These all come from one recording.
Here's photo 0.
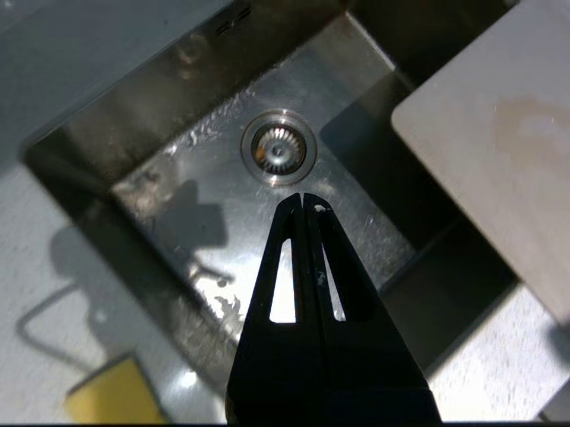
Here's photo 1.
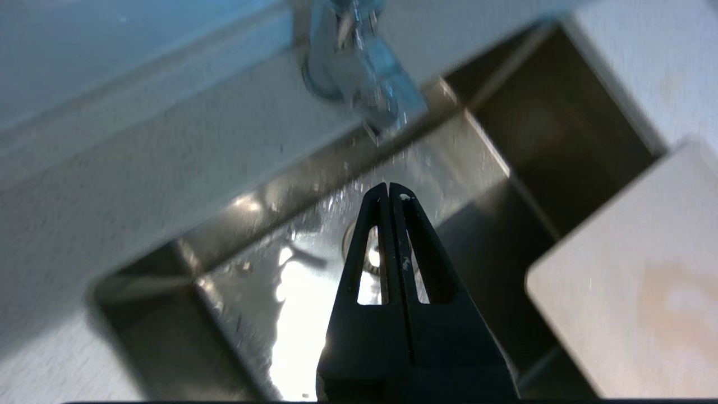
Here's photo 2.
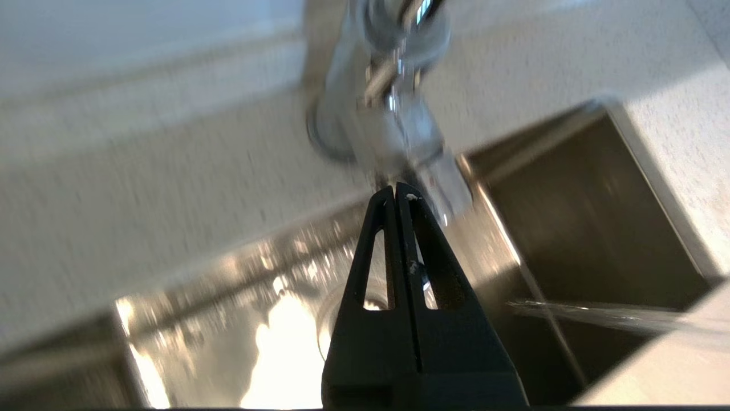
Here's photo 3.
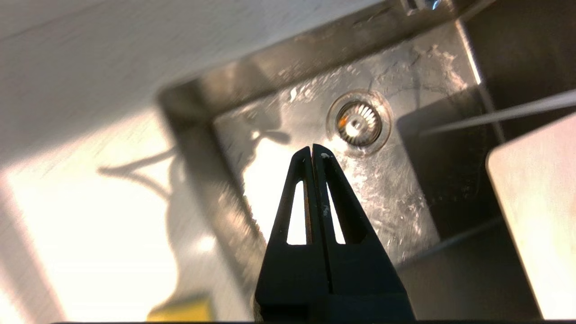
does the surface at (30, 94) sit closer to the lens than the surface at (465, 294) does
Yes.
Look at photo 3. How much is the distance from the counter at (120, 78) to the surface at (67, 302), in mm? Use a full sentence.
The surface at (67, 302) lies at a distance from the counter at (120, 78) of about 249 millimetres.
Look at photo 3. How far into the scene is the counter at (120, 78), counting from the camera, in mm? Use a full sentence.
The counter at (120, 78) has a depth from the camera of 318 millimetres.
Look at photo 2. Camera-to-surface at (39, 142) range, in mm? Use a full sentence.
Along the camera's viewing axis, the surface at (39, 142) is 238 millimetres out.
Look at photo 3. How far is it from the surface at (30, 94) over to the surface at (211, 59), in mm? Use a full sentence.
The distance of the surface at (30, 94) from the surface at (211, 59) is about 194 millimetres.
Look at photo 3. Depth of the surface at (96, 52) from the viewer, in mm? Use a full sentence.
The z-distance from the camera to the surface at (96, 52) is 313 millimetres.
